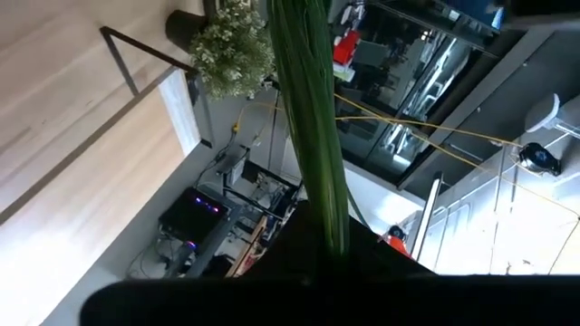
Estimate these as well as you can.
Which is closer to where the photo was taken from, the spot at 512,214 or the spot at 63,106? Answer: the spot at 63,106
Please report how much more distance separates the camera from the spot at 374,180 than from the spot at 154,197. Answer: 2.76m
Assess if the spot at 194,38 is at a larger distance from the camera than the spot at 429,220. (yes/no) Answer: no
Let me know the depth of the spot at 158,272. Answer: 2.94m
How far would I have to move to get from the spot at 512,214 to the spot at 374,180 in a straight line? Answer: 2.32m
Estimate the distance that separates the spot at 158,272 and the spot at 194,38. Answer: 3.03m
